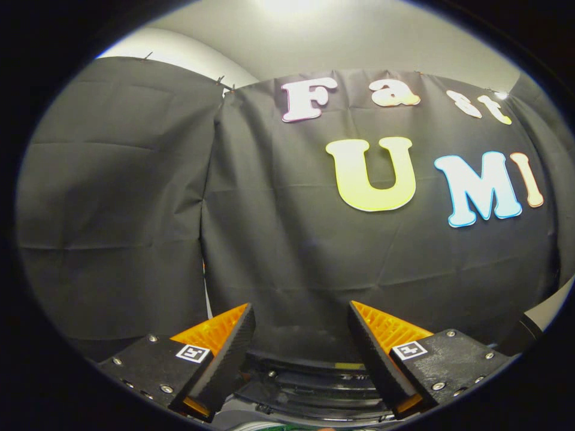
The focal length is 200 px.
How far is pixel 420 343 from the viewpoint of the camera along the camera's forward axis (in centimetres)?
5.8

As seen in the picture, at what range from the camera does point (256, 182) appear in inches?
27.16

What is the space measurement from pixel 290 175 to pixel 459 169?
641 millimetres

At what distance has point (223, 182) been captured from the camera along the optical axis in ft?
2.317

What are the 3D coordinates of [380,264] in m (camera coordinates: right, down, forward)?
(0.290, 0.177, 0.547)

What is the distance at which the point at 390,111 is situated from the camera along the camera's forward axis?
64.8 cm

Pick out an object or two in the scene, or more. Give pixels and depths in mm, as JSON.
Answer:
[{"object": "black cloth wall", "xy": [286, 239], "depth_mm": 636}]

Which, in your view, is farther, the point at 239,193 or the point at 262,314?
the point at 239,193

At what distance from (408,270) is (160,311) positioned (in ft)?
2.695

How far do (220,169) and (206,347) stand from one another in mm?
746

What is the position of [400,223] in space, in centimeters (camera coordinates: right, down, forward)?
(36.4, 2.7, 56.1)

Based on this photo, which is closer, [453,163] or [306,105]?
[453,163]

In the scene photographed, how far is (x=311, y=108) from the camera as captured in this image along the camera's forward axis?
0.748m

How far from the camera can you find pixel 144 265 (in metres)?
0.476

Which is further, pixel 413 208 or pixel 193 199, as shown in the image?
pixel 193 199

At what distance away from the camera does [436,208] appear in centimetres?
52.5

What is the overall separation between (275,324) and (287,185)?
55.0 cm

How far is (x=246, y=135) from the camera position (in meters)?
0.762
